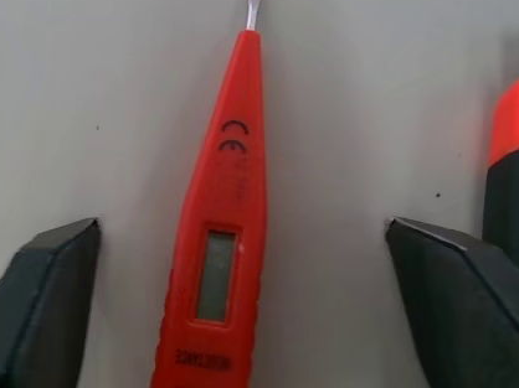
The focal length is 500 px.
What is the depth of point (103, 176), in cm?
10.7
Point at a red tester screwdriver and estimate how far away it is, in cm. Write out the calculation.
Pixel: (224, 272)
Edges: (178, 229), (264, 244)
Size in the image = √((264 − 178)² + (244 − 229)²) = 87 px
Actual size ≈ 1.6 cm
Distance = focal length × actual size ÷ size in the image = 500 × 1.6 ÷ 87 = 9.2 cm
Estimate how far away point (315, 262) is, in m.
0.10
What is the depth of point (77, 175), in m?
0.11
